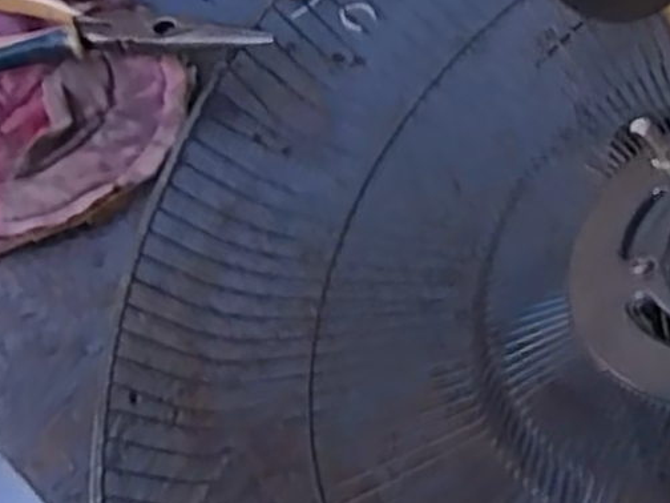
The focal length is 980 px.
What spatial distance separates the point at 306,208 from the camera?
469 millimetres

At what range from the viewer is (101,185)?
1.541 feet

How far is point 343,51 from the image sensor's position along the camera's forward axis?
0.528m

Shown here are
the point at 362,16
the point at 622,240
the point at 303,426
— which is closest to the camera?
the point at 622,240

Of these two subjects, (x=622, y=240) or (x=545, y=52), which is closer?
(x=622, y=240)

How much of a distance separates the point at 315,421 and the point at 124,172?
0.160m

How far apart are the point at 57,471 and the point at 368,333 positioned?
0.481ft

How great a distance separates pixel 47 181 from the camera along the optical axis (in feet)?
1.542

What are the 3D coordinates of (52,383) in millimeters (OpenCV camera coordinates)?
(-126, 59, 437)

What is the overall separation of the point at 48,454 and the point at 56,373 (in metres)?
0.038

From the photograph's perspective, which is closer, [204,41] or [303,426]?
[303,426]

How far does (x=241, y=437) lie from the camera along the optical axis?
0.422 metres

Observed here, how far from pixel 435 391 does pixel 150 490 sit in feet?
0.424

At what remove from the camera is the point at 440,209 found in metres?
0.468

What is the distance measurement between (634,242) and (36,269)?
0.272 m

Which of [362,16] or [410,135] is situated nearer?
[410,135]

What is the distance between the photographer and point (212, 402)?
429 mm

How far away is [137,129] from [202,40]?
5.8 centimetres

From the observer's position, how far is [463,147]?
0.470 meters

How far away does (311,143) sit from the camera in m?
0.485

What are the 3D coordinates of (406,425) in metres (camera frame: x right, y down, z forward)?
(0.031, 0.075, 0.426)

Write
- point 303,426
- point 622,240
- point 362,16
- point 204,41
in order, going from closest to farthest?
point 622,240 < point 303,426 < point 204,41 < point 362,16

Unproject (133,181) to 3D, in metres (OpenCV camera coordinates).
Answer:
(-0.098, -0.034, 0.477)
